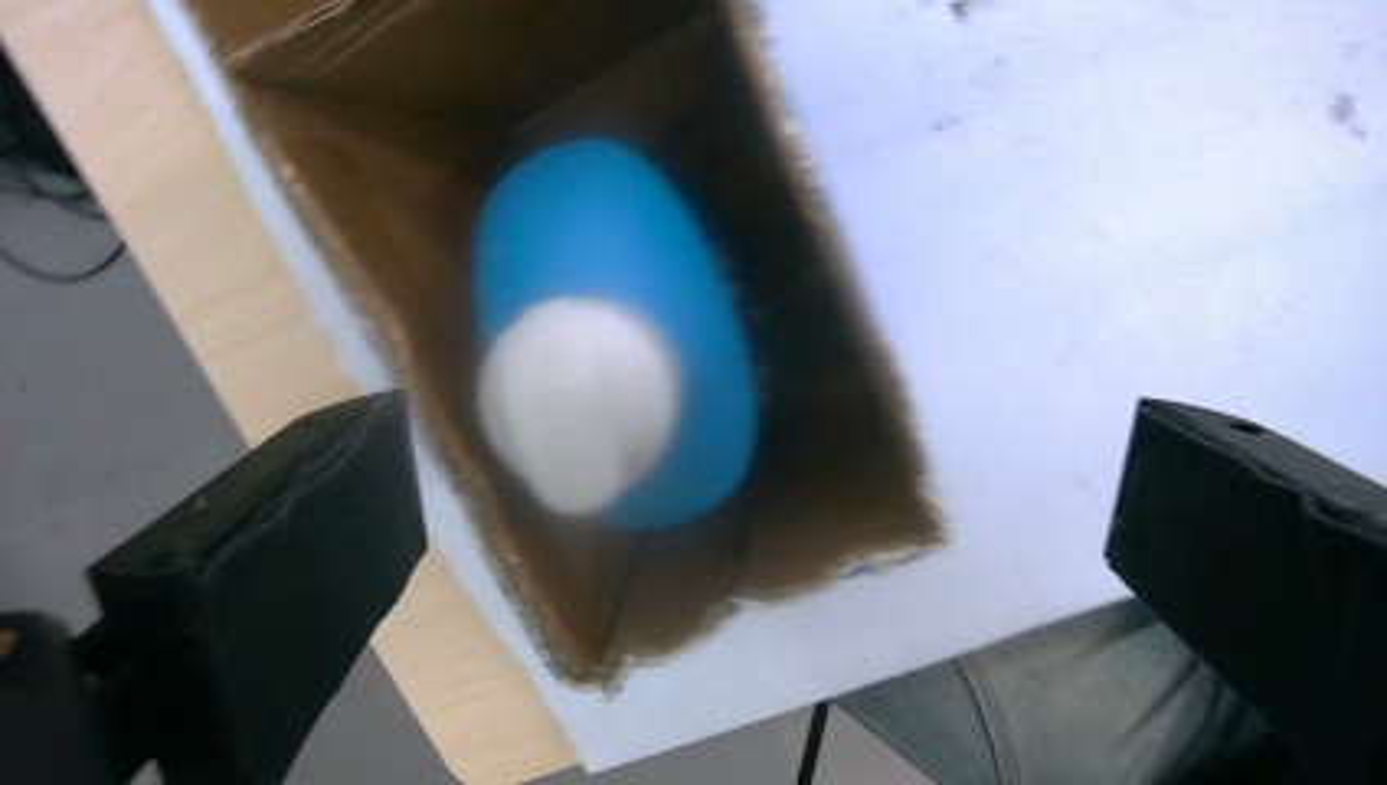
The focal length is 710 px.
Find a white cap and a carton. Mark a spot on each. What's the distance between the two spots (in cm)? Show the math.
White cap: at (580, 367), depth ≈ 10.5 cm
Carton: at (400, 96), depth ≈ 18.9 cm
Offset across the image ≈ 9.8 cm
Depth offset = 18.9 − 10.5 = 8.4 cm
Total distance = √(offset across the image² + depth offset²) = √(9.8² + 8.4²) = 12.9 cm
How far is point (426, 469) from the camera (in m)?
0.346
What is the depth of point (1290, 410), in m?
0.286
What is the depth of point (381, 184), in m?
0.172
